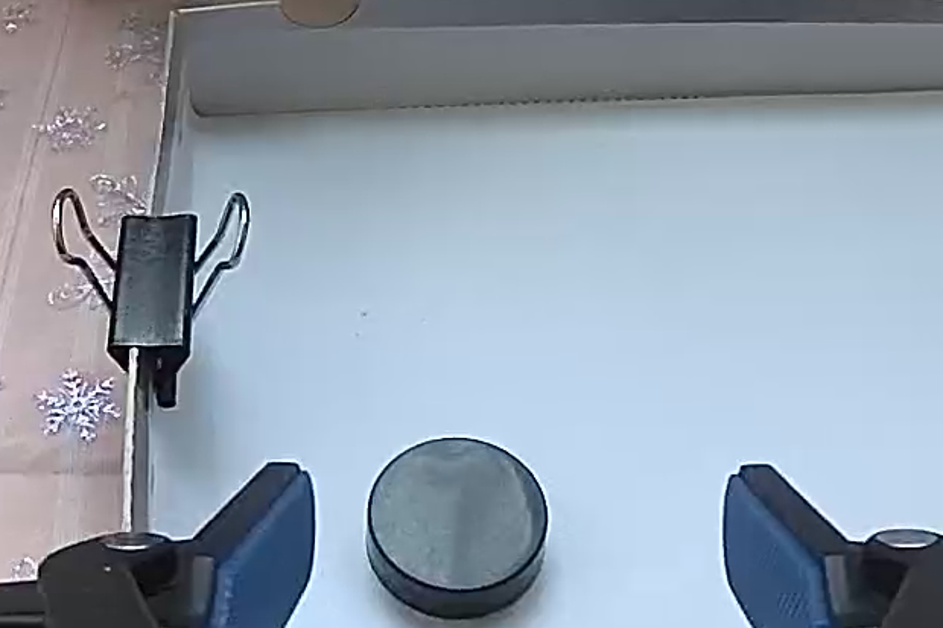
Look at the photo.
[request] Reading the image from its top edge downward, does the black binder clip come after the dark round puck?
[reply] no
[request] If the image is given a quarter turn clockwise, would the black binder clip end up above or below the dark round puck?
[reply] above
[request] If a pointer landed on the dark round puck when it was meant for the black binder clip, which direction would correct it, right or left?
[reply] left
